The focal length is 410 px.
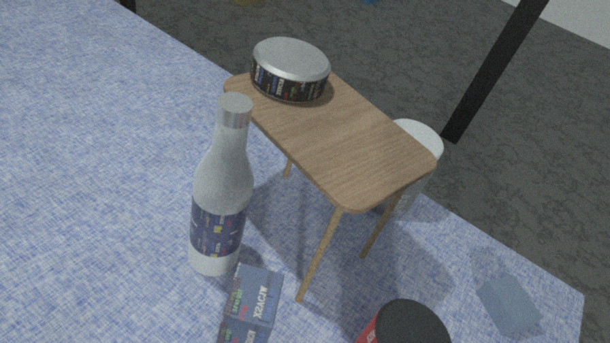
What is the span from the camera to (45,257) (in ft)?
1.49

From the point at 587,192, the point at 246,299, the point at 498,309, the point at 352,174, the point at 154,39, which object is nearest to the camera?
the point at 246,299

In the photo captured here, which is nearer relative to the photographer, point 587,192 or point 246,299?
point 246,299

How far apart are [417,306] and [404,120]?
282 mm

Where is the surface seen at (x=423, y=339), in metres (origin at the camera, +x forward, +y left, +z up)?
(0.369, -0.106, -0.151)

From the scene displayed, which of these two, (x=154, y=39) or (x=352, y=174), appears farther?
(x=154, y=39)

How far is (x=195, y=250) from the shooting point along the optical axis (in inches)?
18.16

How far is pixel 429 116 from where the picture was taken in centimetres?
226.0

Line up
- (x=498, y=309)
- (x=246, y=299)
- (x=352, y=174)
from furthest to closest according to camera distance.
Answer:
(x=498, y=309) → (x=352, y=174) → (x=246, y=299)

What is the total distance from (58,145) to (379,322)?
1.596 ft

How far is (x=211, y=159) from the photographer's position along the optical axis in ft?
1.25

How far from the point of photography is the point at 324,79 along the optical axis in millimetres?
434

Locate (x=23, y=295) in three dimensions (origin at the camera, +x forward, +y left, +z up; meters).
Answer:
(0.421, 0.288, -0.127)

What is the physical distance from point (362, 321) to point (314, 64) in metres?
0.30

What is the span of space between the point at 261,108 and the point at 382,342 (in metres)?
0.25

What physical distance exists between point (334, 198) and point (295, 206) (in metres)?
0.24

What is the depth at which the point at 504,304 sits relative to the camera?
1.702 feet

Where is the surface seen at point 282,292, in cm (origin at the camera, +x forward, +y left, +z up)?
(49.3, 2.7, -14.4)

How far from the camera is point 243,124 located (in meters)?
0.35

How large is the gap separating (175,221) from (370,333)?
0.28 meters

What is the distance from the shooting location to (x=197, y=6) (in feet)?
8.32

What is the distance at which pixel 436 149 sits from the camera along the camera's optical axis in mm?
554
